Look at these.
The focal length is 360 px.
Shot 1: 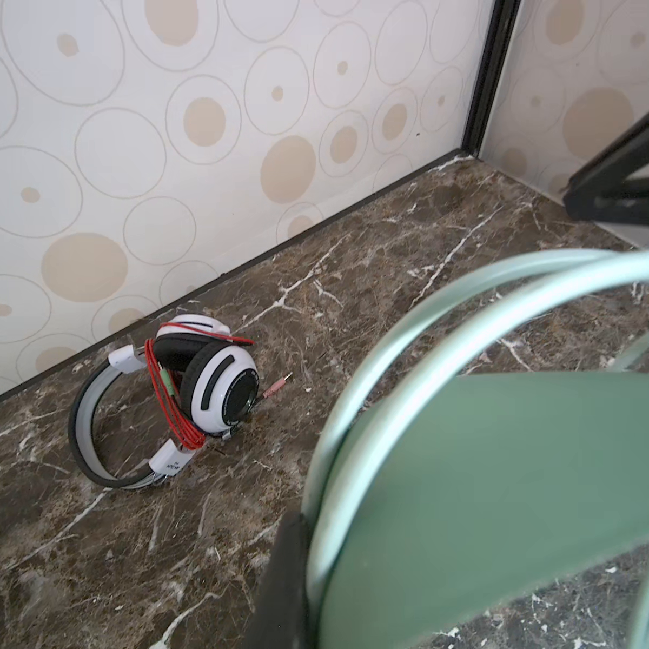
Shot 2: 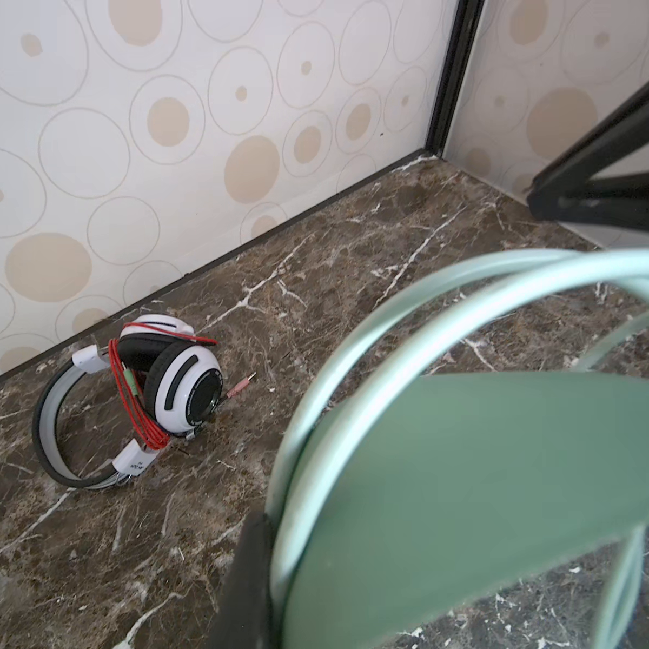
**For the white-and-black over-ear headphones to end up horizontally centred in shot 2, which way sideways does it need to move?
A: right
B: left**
A

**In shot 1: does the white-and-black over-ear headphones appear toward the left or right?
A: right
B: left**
B

